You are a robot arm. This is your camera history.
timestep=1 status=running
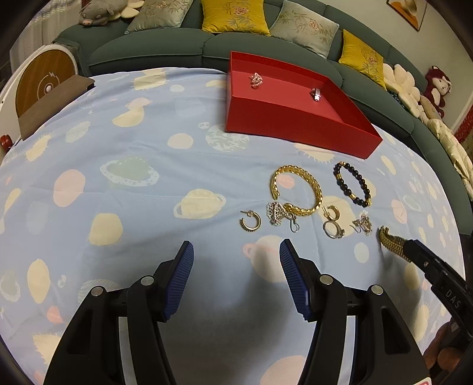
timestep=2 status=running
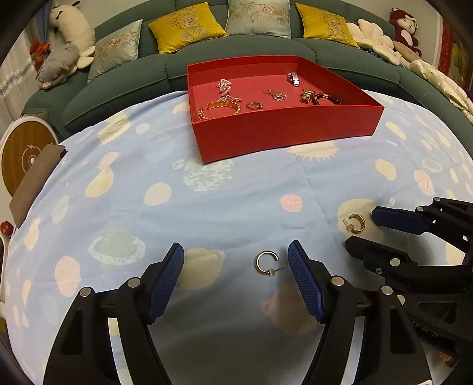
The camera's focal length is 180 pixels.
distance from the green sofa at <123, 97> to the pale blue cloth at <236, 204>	871mm
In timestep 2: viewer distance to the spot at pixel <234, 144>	171mm
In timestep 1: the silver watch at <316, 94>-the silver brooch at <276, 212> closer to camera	the silver brooch
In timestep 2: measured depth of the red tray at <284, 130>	168mm
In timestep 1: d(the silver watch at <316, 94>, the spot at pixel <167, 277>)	417mm
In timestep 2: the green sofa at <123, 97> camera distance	643mm
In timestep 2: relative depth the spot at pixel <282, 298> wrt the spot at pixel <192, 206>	-48mm
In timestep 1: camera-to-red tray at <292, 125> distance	204mm
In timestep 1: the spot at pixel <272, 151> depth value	209mm
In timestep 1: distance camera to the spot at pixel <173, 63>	660mm
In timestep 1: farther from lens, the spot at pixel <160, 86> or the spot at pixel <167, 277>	the spot at pixel <160, 86>
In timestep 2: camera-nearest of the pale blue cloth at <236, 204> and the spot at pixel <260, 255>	the spot at pixel <260, 255>
